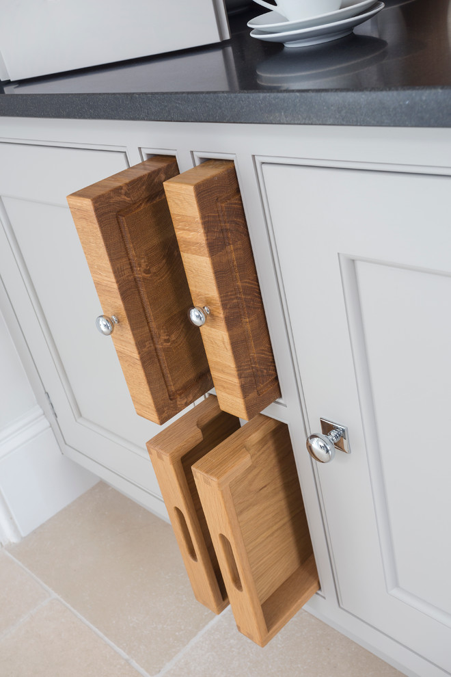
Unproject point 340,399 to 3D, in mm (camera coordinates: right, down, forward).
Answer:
(120, 64, 653)

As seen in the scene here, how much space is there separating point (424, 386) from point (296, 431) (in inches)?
8.0

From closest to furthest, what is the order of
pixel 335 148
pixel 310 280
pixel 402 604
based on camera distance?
pixel 335 148 < pixel 310 280 < pixel 402 604

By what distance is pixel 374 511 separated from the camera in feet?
2.25

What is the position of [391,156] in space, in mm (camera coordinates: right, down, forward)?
(125, -136, 470)

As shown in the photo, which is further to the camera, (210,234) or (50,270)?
(50,270)

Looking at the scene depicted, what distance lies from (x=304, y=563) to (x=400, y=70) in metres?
0.63

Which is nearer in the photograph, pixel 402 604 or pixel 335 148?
pixel 335 148

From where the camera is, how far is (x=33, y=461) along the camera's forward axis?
1368 millimetres

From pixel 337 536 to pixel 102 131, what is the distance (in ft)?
1.84

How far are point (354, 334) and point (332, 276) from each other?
6 cm

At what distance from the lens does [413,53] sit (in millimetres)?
514

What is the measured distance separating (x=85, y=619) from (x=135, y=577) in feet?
0.38

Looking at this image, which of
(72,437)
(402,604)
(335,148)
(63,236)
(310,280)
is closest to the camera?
(335,148)

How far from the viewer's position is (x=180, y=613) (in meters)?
1.12

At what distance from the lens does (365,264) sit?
0.55m

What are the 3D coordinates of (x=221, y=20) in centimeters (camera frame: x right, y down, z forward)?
(-1, -38, 74)

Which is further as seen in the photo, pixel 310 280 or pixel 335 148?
pixel 310 280

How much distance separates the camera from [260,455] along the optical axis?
725 mm

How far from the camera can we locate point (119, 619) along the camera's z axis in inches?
44.5

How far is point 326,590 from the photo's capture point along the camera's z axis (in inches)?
32.7

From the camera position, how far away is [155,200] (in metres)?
0.65

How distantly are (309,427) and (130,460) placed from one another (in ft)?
1.71
